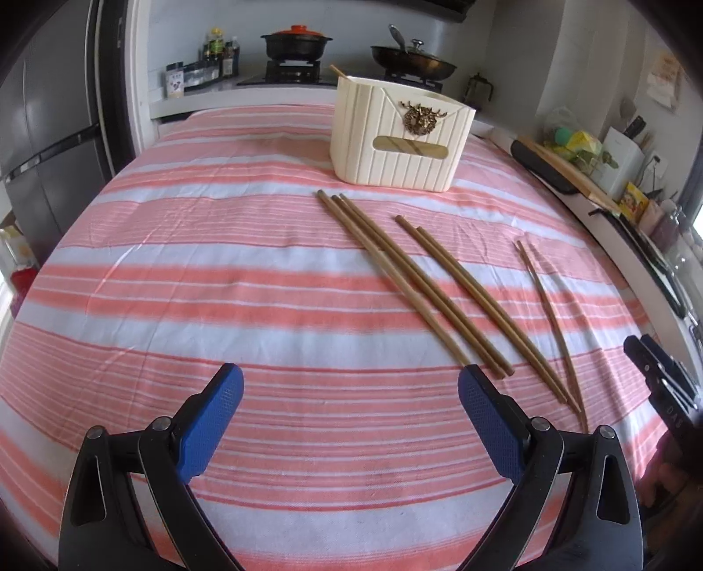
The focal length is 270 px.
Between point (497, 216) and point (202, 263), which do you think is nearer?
point (202, 263)

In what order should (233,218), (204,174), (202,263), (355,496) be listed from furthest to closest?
(204,174) → (233,218) → (202,263) → (355,496)

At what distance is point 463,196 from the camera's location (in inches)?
13.43

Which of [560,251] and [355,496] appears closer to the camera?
[355,496]

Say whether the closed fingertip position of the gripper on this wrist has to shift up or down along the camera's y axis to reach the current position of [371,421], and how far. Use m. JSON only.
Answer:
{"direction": "down", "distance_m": 0.038}

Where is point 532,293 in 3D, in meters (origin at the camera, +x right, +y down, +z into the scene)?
(0.189, 0.003, 0.234)

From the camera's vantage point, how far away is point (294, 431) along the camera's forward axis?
0.130m

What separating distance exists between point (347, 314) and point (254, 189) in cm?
19.1

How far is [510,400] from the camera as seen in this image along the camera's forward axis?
3.02 inches

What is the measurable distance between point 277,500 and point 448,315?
0.168 metres

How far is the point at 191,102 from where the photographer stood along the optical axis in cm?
51.2

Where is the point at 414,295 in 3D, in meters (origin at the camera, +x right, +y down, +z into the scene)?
(0.049, 0.003, 0.201)

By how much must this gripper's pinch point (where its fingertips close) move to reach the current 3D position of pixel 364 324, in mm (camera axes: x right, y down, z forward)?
(11, -12, 53)

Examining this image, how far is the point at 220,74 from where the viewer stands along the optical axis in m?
0.724

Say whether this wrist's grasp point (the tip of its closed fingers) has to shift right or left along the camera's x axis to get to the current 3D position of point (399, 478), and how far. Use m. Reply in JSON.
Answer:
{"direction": "right", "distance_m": 0.027}

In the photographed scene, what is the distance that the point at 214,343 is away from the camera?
0.156 metres

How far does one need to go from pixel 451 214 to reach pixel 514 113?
3.114 feet

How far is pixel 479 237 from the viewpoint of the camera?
279mm

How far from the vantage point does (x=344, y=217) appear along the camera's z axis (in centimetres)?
25.2

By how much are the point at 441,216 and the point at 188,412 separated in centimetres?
30.1

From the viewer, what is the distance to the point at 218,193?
0.869ft

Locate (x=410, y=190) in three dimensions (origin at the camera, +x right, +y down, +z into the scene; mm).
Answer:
(80, -130, 329)

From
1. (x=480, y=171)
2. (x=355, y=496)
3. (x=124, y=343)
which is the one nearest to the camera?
(x=355, y=496)

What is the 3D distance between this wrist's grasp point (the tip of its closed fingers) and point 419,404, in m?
0.057

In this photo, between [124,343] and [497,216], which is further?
[497,216]

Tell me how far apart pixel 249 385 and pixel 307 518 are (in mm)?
82

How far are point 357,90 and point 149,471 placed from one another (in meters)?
0.324
